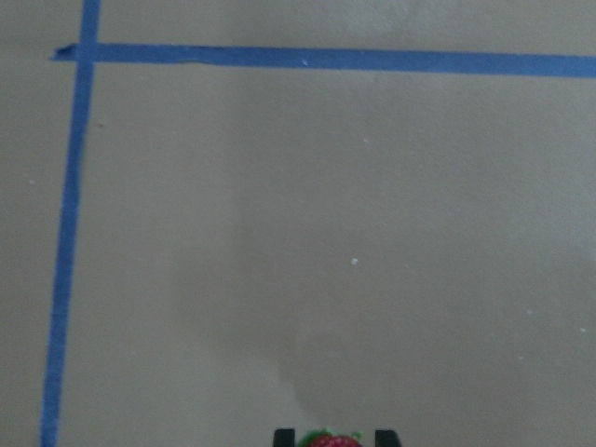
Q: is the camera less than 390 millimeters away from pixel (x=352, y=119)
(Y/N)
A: Y
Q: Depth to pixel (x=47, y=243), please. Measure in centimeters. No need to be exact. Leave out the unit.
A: 22
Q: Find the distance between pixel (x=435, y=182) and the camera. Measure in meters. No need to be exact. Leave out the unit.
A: 0.20
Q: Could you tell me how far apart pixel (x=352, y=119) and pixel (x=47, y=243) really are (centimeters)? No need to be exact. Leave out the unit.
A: 16
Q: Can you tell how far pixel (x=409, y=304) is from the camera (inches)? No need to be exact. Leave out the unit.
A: 8
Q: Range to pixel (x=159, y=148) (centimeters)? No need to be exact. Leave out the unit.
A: 21
